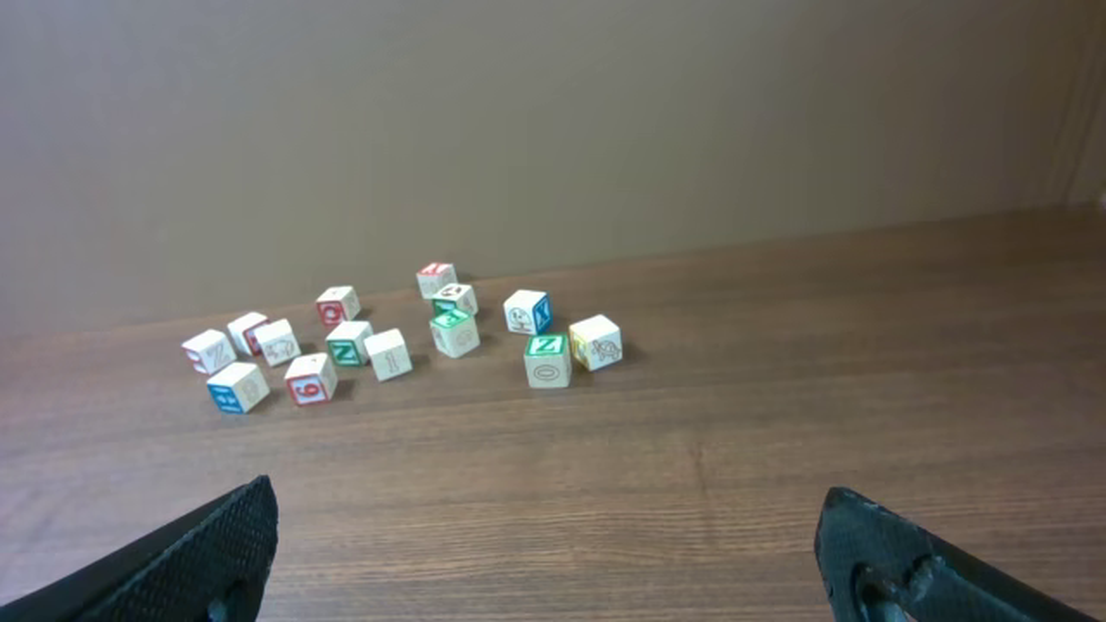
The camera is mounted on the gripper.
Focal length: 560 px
(1) Looking at the picture, what's the actual width of the green-faced cube at (455, 334)?
Solution: Something like 3.8 cm.
(2) Find the real distance, not the image one, between the green-faced cube at (455, 334) and the baseball cube at (308, 379).
Solution: About 12.5 cm, straight-line.
(3) what is distance of the green-faced cube at (455, 334) to the camera
Solution: Maybe 49.2 cm.
